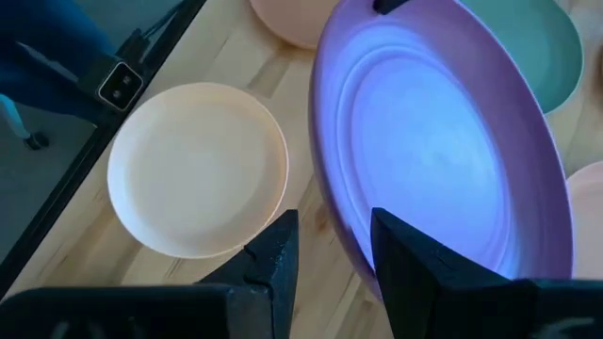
In the wrist view, the vertical jog that puts the tool tip in line with the sage plate seen at (530, 24) is 0.095 m up.
The forward distance from the fingertips along the gripper's axis to the tan plate seen at (200, 160) is 0.225 m.
Along its own axes, the gripper should go toward the purple plate seen at (434, 151) by 0.062 m to the right and 0.005 m up.
In the gripper's forward direction, the gap from the tips to the sage plate seen at (530, 24) measures 0.325 m.
The photo places the purple plate seen at (434, 151) at a depth of 0.174 m.
The lateral offset of the sage plate seen at (530, 24) from the gripper fingertips is 0.269 m to the right.
In this image, the tan plate seen at (200, 160) sits on the gripper's left.
